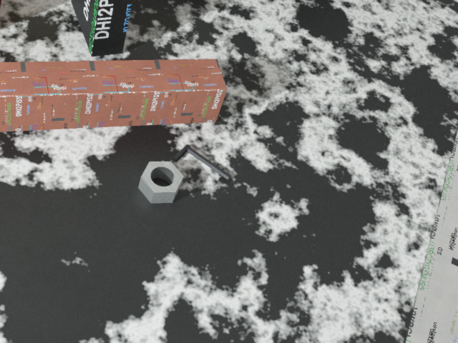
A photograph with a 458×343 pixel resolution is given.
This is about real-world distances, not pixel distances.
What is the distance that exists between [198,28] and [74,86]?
0.635 ft

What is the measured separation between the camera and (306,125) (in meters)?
0.739

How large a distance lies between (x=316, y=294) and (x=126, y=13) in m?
0.305

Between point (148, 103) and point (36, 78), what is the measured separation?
0.321ft

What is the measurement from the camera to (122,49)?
2.395 feet

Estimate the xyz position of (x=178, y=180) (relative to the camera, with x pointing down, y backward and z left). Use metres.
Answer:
(0.008, -0.642, 0.043)

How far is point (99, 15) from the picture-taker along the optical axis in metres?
0.681

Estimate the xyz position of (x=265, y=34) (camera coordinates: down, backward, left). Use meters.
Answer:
(-0.146, -0.801, -0.038)

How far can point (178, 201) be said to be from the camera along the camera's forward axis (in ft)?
2.133

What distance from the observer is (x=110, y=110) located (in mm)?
659

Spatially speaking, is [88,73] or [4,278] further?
[88,73]

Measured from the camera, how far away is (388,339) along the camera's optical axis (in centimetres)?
62.1

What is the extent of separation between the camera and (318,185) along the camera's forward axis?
2.290 ft

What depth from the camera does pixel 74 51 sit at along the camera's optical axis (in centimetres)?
72.2

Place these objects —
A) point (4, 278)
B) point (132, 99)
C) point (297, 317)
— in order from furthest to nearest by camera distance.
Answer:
point (132, 99)
point (297, 317)
point (4, 278)

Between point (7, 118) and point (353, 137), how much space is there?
12.95 inches

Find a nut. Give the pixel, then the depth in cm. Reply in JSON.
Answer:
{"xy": [164, 174], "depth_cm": 65.4}

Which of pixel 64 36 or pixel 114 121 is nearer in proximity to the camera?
pixel 114 121
